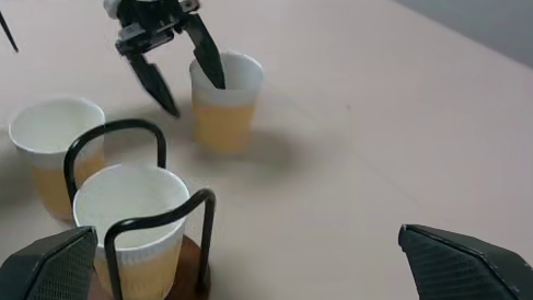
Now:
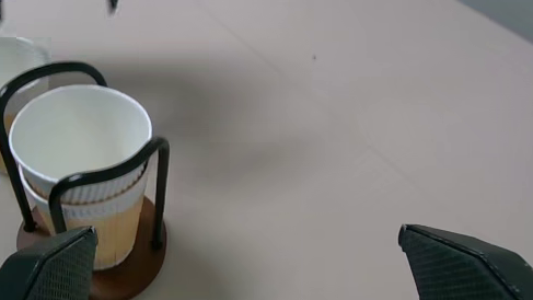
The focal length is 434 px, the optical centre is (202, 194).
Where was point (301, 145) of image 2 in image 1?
[338, 194]
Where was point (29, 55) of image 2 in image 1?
[89, 115]
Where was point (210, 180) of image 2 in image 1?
[250, 227]
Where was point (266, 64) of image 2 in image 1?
[303, 117]
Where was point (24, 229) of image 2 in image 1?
hidden
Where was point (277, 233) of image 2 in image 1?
[315, 279]
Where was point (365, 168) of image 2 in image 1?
[401, 216]
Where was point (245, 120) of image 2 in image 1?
[283, 171]
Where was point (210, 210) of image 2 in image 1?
[250, 256]
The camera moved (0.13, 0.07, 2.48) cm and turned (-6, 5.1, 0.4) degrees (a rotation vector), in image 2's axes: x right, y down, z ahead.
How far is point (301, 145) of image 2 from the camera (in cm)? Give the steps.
Same point in image 1: (338, 194)
Lens distortion: small
With the camera's turn undone = (338, 194) rotated by (6, -5.1, -0.4) degrees = (297, 148)
Parallax in x = 297 − 301 = -4 px, too small to triangulate
Depth by eye ≈ 40.1 cm
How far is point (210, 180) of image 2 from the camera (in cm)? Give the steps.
Same point in image 1: (250, 227)
Lens distortion: small
With the camera's turn undone = (250, 227) rotated by (6, -5.1, -0.4) degrees = (211, 181)
Parallax in x = 211 − 210 = 1 px, too small to triangulate
Depth by eye ≈ 35.9 cm
